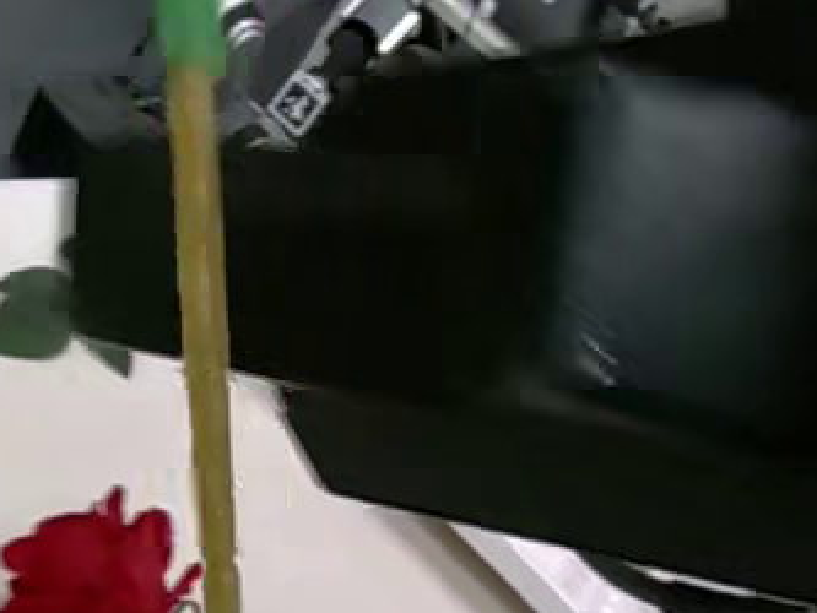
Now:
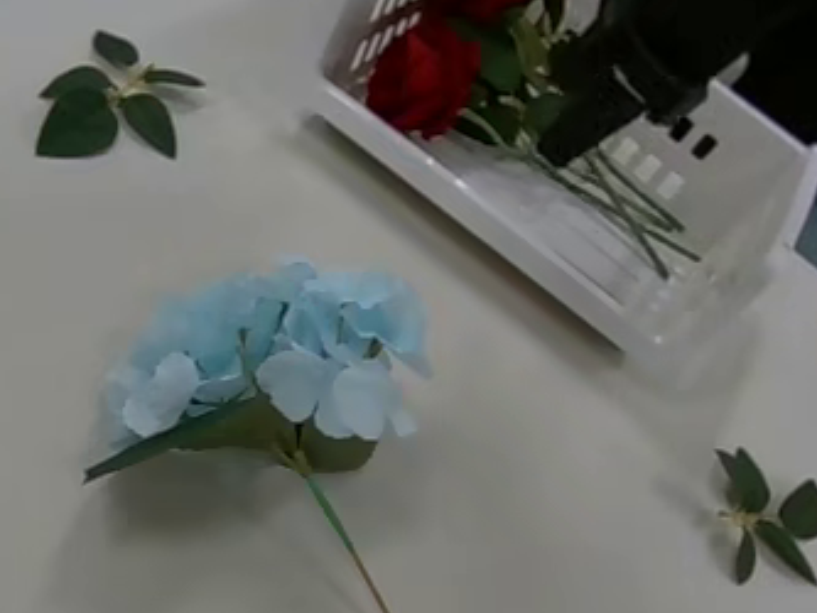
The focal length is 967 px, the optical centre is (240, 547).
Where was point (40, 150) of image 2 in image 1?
out of view
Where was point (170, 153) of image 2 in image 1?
[121, 370]
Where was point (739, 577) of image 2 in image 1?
out of view
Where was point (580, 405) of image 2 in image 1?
out of view
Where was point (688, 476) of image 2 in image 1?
out of view
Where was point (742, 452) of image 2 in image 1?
out of view
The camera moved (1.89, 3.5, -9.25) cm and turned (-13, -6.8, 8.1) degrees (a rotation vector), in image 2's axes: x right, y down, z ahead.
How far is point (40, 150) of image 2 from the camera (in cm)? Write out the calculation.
Match in image 1: out of view, so can't triangulate
Estimated depth ≈ 60.0 cm
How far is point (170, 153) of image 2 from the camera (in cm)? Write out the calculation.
Match in image 1: (121, 370)
Lens distortion: small
Without the rotation = (121, 370) rotated by (13, 6.8, -8.1) degrees = (191, 145)
Parallax in x = 191 - 170 = 21 px
Pixels from centre = 191 - 240 = -49 px
Depth = (focal length * move right - pixels from centre * move ahead) / parallax = (967 * 1.89 - (-49) * (-9.25)) / 21 = (1827.63 - 453.25) / 21 = 1374.38 / 21 = 65.4 cm
